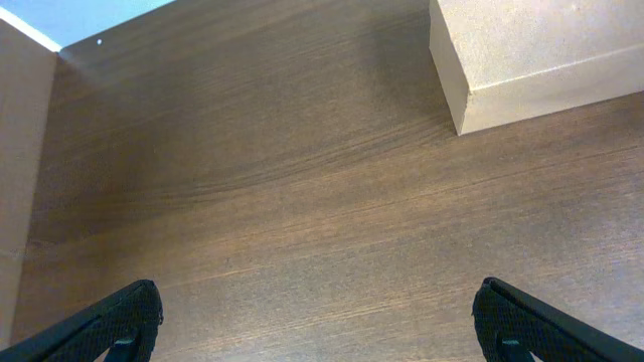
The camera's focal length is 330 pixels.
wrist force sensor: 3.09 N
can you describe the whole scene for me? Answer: the camera looks down at a brown wood-grain surface, with a pale beige block-like object at the top right. there's a beige strip along the left edge and a light blue patch in the top left corner. two dark gripper fingers poke in at the bottom corners.
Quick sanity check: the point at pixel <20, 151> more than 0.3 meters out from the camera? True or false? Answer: True
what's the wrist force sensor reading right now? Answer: 3.09 N
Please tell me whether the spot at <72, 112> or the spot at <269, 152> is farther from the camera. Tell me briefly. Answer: The spot at <72, 112> is the more distant one.
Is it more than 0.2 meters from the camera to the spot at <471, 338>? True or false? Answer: True
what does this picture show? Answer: it shows a mostly bare brown wood-grain surface with a pale boxy object at the top right and dark gripper tips at the bottom corners.
